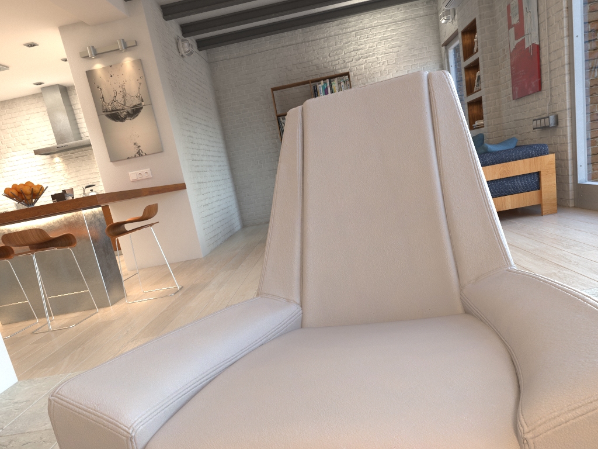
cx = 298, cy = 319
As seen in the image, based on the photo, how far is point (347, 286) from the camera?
1350 millimetres

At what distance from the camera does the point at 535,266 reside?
3096 mm

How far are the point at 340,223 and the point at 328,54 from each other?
27.7 feet

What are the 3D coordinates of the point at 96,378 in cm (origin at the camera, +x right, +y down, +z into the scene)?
(-39, 11, 97)

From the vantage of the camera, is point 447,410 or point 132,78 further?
point 132,78

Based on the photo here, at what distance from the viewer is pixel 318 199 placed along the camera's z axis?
1368mm

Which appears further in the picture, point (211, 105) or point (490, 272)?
point (211, 105)

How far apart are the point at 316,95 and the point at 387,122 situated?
311 inches

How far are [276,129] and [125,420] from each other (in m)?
8.89

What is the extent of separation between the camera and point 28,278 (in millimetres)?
4366

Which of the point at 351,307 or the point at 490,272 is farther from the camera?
the point at 351,307

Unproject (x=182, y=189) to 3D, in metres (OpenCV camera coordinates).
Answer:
(-1.36, -1.52, 5.96)

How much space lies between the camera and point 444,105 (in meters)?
1.27

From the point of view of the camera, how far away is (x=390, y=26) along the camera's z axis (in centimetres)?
848

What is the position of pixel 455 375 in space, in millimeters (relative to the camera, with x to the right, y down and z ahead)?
(269, 96, 876)

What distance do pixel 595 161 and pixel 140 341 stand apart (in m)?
4.09

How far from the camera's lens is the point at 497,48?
19.7 ft

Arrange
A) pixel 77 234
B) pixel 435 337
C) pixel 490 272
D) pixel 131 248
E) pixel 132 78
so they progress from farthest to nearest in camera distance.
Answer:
pixel 131 248, pixel 132 78, pixel 77 234, pixel 490 272, pixel 435 337

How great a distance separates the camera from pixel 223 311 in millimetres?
1309

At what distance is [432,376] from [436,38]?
9220mm

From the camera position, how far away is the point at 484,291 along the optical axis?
1.14m

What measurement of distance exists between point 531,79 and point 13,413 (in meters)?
5.44

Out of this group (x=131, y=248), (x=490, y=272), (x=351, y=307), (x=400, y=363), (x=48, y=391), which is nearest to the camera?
(x=400, y=363)
